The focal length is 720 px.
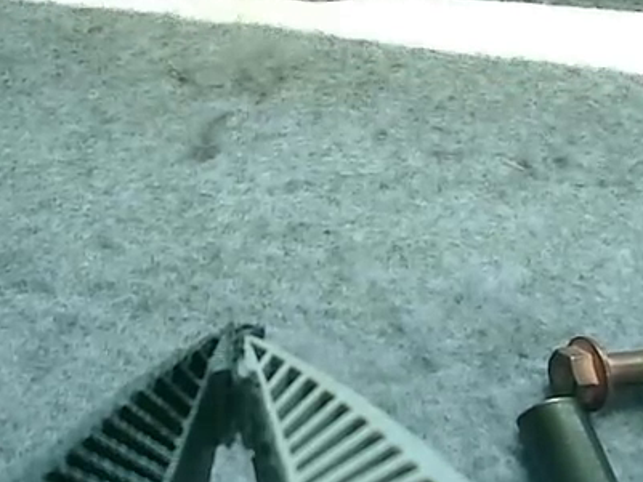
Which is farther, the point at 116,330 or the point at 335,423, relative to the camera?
the point at 116,330

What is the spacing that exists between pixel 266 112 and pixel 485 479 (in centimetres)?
16.1

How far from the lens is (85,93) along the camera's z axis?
0.965ft

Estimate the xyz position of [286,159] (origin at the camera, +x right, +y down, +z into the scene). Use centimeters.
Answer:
(-1.3, -3.1, 27.3)

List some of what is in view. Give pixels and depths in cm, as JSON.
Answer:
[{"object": "grey carpeted tabletop", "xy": [85, 170], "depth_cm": 26.6}]

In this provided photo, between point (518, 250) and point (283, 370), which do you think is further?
point (518, 250)

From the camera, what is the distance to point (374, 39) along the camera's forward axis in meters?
0.32

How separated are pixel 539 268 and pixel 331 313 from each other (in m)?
0.07

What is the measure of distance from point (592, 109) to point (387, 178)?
9.4 cm

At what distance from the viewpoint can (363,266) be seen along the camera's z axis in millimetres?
243

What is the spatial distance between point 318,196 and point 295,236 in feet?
0.07

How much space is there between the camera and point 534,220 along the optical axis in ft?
0.85

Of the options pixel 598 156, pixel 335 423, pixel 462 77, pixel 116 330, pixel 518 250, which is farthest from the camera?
pixel 462 77

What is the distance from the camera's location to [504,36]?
32.8cm

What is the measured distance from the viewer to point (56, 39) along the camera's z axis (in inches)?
12.45

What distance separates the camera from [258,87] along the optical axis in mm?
299

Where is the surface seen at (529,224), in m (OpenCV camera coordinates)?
(0.073, -0.006, 0.258)

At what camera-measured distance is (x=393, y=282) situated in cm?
23.9
